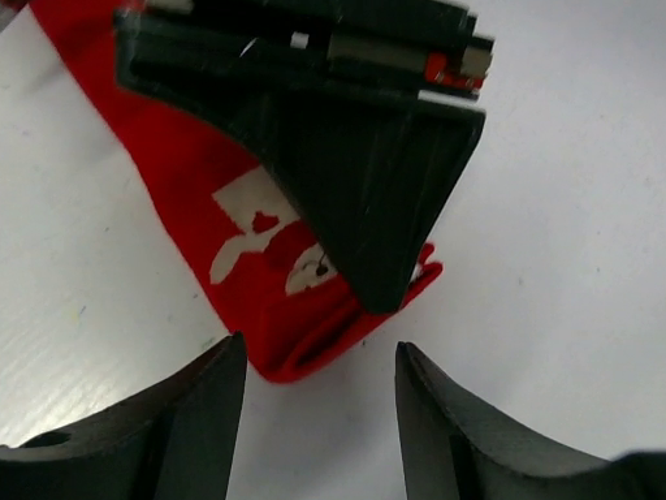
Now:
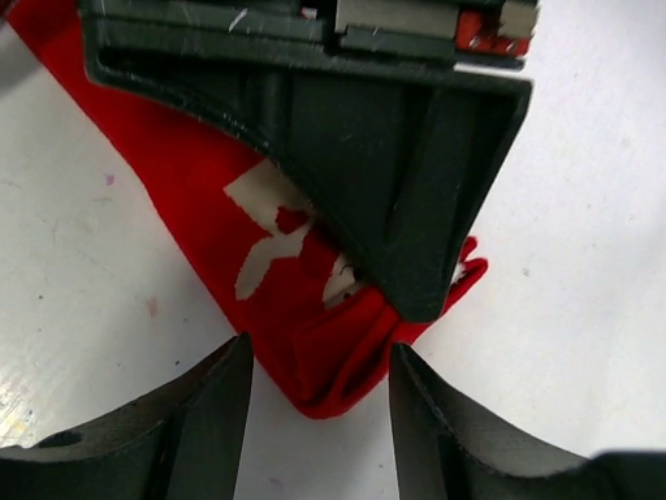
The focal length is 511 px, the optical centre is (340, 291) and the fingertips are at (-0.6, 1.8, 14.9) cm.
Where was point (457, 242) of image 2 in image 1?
[416, 246]
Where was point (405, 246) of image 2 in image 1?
[372, 247]
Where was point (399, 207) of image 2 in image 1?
[370, 212]
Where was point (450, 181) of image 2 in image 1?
[414, 193]
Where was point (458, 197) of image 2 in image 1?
[420, 206]
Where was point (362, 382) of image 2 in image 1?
[315, 356]
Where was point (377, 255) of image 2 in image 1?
[349, 253]
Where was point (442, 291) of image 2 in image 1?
[403, 287]
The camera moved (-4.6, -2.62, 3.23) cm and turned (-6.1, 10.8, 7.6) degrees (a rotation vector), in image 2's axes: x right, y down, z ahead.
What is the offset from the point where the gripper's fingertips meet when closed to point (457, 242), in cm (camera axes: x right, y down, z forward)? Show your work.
Same point in image 1: (416, 246)
Lens distortion: small
Corrected for the turn = (416, 246) rotated by (6.1, -10.8, -7.6) degrees = (309, 188)
Shift in x = 309 - 457 = -148 px
Pixels from centre = 309 - 340 = -31 px
Depth = (focal length × move right - pixels from centre × move ahead) / shift = (511 × (-4.6) - (-31) × 3.23) / (-148) = (-2350.6 - (-100.13)) / (-148) = -2250.47 / (-148) = 15.2 cm
Right of the camera = (x - centre x) × depth / focal length = (457 - 340) × 15.2 / 511 = 3.5 cm
Down from the camera = (y - centre y) × depth / focal length = (242 - 291) × 15.2 / 511 = -1.5 cm
Offset = (right, down, depth) - fingertips = (3.5, -1.5, 15.2) - (-0.6, 1.8, 14.9) = (4.1, -3.3, 0.3) cm
If I closed now, would that point be between the fingertips? no
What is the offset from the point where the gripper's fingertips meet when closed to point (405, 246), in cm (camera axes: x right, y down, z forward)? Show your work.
Same point in image 1: (372, 247)
Lens distortion: small
Corrected for the turn = (372, 247) rotated by (6.1, -10.8, -7.6) degrees = (265, 193)
Shift in x = 265 - 405 = -140 px
Pixels from centre = 265 - 340 = -75 px
Depth = (focal length × move right - pixels from centre × move ahead) / shift = (511 × (-4.6) - (-75) × 3.23) / (-140) = (-2350.6 - (-242.25)) / (-140) = -2108.35 / (-140) = 15.1 cm
Right of the camera = (x - centre x) × depth / focal length = (405 - 340) × 15.1 / 511 = 1.9 cm
Down from the camera = (y - centre y) × depth / focal length = (246 - 291) × 15.1 / 511 = -1.3 cm
Offset = (right, down, depth) - fingertips = (1.9, -1.3, 15.1) - (-0.6, 1.8, 14.9) = (2.5, -3.1, 0.2) cm
If I closed now, would that point be between the fingertips? no
